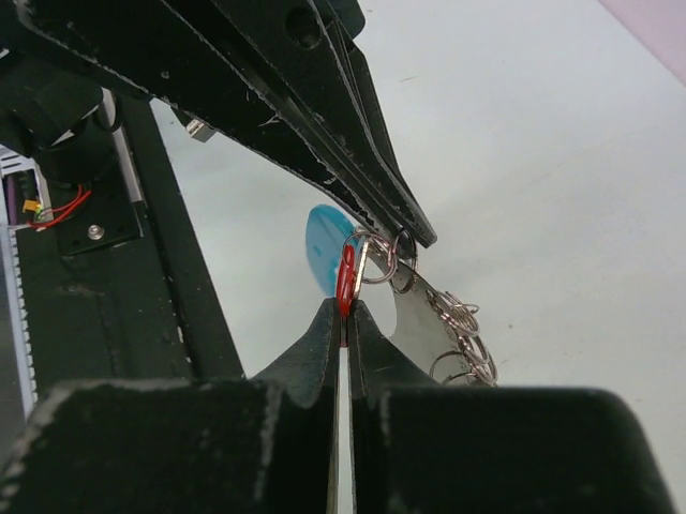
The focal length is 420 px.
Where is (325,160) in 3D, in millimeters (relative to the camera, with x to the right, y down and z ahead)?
(-7, -30, 125)

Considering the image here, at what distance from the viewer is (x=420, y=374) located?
0.079 meters

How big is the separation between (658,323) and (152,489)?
1.702 feet

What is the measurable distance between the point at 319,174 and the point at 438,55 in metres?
0.528

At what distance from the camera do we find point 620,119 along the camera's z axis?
55.4cm

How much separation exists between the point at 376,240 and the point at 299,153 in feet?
0.132

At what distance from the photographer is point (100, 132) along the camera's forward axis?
405 mm

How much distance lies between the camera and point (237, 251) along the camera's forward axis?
0.412 meters

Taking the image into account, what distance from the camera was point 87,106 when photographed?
347mm

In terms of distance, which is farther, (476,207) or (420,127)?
(420,127)

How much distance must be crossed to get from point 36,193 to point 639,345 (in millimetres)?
616

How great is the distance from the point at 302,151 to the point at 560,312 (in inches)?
15.06

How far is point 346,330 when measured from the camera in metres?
0.115

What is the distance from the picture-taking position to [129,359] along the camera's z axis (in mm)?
352

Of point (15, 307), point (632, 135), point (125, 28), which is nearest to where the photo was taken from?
point (125, 28)

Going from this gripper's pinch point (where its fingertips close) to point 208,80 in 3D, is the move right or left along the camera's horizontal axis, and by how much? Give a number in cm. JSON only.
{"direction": "left", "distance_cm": 3.4}

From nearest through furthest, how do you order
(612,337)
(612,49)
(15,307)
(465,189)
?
(15,307) < (612,337) < (465,189) < (612,49)

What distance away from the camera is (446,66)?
56.0cm

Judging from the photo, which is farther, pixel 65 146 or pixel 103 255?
pixel 103 255

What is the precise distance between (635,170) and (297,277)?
1.443 ft

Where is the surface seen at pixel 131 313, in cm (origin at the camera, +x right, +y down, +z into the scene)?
(-19.2, 4.7, 36.9)

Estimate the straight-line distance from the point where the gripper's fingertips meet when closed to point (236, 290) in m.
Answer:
0.266

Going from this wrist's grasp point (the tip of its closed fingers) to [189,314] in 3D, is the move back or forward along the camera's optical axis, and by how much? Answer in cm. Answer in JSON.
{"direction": "forward", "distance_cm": 23.1}

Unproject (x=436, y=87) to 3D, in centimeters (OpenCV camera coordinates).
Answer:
(11.5, -22.4, 54.2)

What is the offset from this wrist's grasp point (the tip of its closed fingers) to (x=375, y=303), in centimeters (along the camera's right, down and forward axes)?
(2.8, 2.5, 25.4)

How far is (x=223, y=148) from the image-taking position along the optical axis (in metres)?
0.464

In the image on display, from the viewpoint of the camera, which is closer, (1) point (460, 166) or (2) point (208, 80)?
(2) point (208, 80)
